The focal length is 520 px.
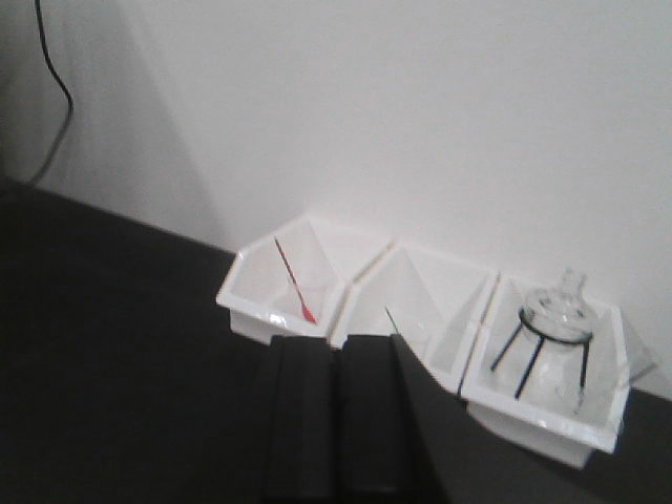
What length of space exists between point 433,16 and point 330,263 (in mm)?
374

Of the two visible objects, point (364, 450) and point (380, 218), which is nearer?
point (364, 450)

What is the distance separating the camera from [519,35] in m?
0.626

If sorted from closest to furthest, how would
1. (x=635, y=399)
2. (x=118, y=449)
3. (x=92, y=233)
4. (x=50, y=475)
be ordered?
(x=50, y=475) → (x=118, y=449) → (x=635, y=399) → (x=92, y=233)

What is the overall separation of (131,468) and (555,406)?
0.449 meters

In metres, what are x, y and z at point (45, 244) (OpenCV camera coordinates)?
(-0.458, 0.011, 0.826)

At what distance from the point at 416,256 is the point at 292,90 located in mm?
304

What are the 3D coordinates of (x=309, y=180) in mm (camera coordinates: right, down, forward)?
(-39, -87, 795)

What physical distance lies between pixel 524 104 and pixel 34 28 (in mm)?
833

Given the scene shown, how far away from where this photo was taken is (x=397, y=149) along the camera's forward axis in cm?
72.6

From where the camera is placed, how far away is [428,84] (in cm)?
68.3

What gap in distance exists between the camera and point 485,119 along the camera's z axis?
66.8 centimetres

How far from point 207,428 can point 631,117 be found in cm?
58.4

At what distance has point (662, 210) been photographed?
620 millimetres

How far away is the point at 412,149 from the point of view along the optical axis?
717 mm

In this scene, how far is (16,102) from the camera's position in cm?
98.5

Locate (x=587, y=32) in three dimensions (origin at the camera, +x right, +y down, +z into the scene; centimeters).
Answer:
(29.0, -23.6, 59.7)

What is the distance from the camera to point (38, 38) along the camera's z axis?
2.995 feet

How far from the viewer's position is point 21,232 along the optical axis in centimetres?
85.1

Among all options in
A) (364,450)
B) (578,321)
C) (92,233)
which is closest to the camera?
(364,450)

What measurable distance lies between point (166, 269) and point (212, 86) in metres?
0.296

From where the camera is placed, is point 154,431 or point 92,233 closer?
point 154,431

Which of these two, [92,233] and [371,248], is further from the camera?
[92,233]
